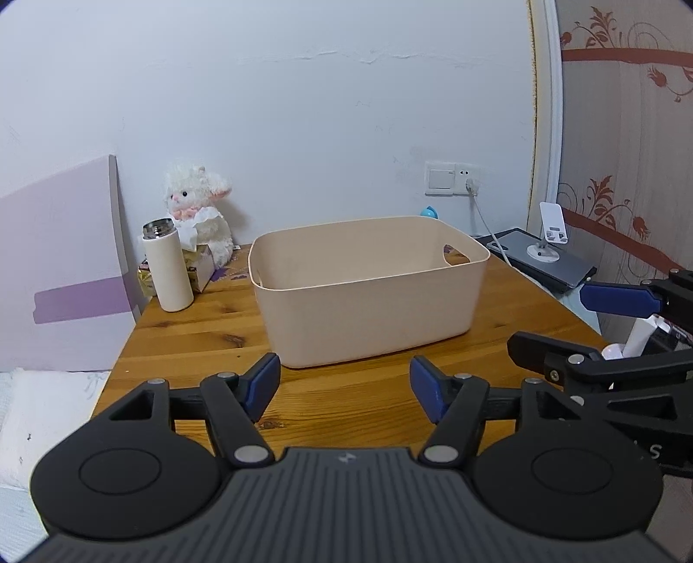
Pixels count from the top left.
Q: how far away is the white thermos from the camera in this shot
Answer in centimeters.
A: 47.0
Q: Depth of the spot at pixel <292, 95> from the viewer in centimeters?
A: 65.1
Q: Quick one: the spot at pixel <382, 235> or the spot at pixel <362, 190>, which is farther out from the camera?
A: spot at pixel <362, 190>
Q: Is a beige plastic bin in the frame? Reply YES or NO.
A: YES.
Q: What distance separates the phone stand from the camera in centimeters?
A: 75.5
